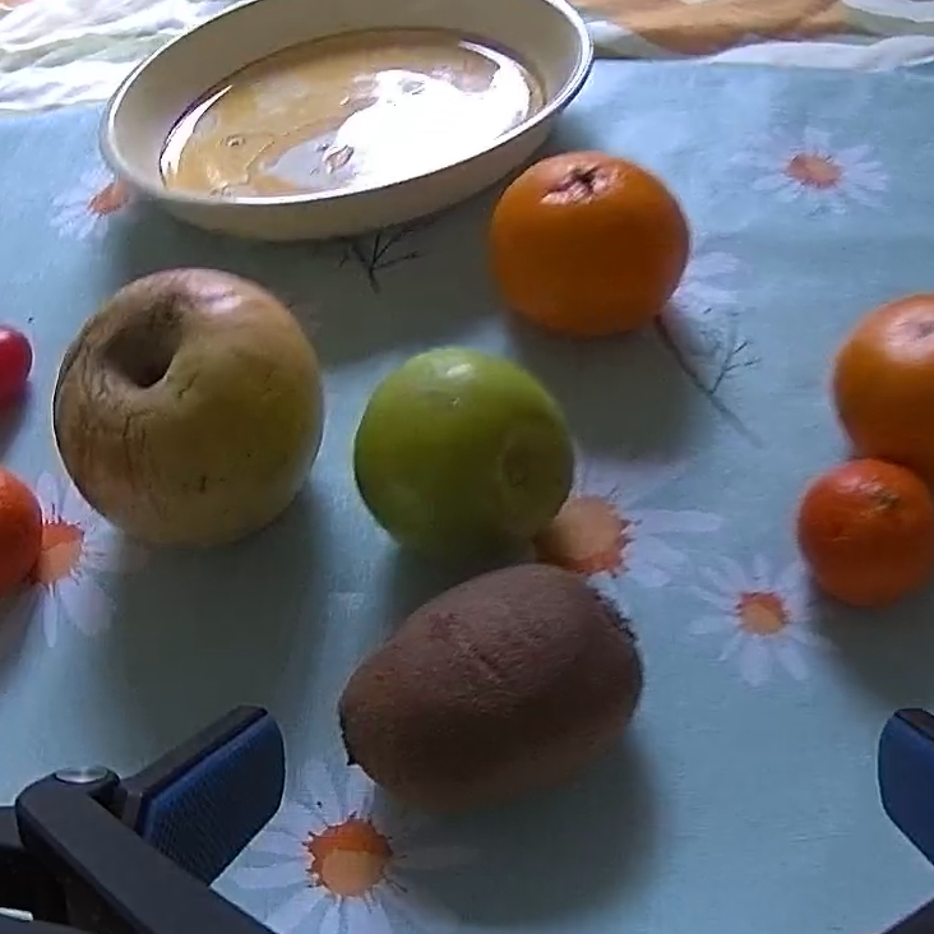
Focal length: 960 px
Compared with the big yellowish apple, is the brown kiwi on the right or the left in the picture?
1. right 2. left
1

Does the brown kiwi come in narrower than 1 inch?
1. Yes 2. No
2

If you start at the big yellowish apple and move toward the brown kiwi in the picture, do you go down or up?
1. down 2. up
1

